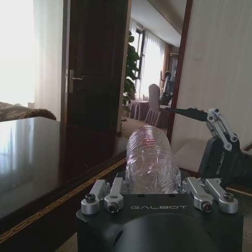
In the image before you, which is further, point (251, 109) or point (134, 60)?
point (134, 60)

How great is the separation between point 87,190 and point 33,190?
0.130 meters

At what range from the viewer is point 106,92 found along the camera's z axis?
257.7 centimetres

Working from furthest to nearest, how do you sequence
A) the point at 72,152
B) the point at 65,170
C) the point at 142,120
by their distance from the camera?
the point at 142,120
the point at 72,152
the point at 65,170

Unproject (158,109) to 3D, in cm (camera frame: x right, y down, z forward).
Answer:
(63.7, -32.3, 397.0)

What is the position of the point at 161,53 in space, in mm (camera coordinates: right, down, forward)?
(914, -1836, 5189)

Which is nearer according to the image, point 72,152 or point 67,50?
point 72,152

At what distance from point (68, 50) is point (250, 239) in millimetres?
2164

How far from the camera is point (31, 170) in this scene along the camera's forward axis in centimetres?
42.2

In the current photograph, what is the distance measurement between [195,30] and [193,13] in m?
0.170

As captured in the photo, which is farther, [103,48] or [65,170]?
[103,48]

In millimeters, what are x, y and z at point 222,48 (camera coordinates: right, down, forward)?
(969, -782, 2006)

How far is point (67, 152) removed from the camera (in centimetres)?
52.5

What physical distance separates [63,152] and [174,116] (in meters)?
1.958

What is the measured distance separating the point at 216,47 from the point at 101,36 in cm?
123.8

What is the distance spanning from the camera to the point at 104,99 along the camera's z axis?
2570mm

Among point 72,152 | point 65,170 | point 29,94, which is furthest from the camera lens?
point 29,94

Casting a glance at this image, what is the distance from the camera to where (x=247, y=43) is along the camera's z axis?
1.889 m

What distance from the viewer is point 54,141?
23.61 inches

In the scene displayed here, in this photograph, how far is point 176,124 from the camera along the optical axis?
92.50 inches

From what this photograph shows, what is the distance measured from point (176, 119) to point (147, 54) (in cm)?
294.3

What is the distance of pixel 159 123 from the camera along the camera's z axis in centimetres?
400.1

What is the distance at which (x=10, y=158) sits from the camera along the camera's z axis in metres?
0.462
